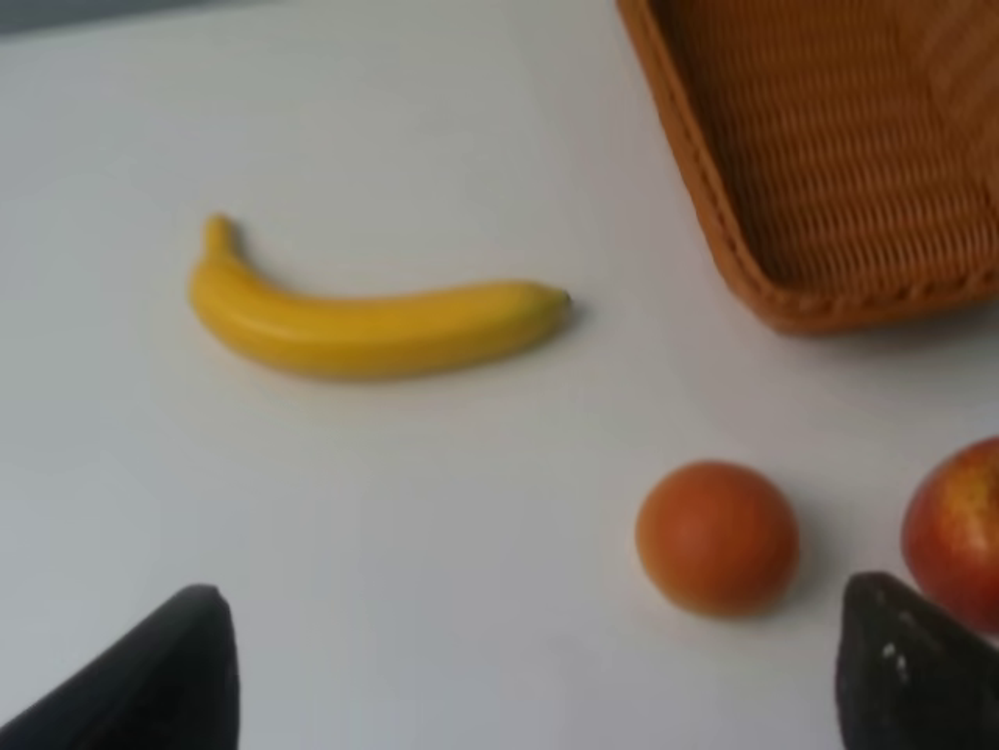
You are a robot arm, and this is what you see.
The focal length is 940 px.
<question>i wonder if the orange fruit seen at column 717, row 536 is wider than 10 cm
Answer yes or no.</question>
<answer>no</answer>
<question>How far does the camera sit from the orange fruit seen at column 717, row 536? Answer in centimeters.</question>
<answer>about 37.2 cm</answer>
